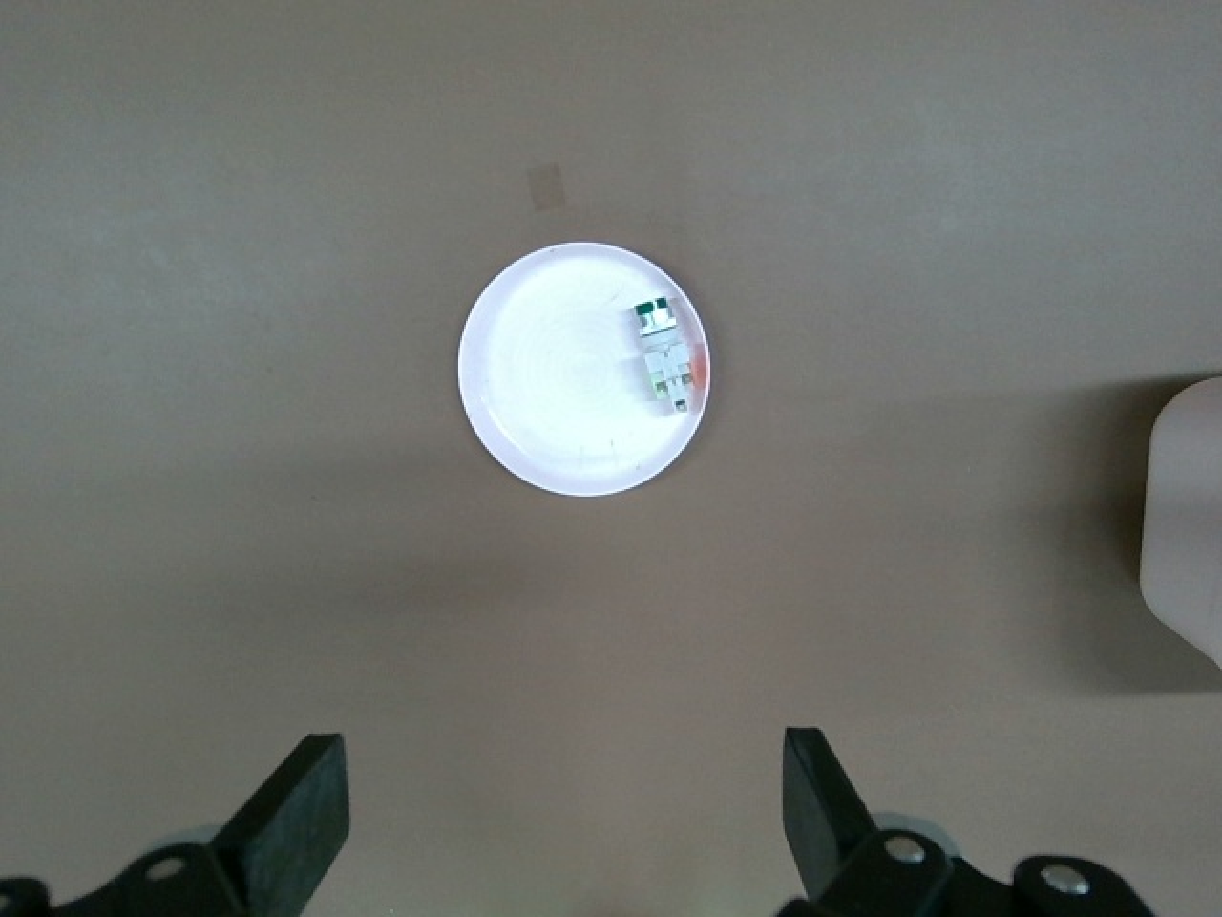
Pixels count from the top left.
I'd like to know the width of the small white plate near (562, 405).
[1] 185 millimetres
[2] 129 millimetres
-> 1
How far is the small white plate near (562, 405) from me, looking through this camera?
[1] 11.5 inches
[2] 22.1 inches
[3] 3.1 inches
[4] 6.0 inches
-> 2
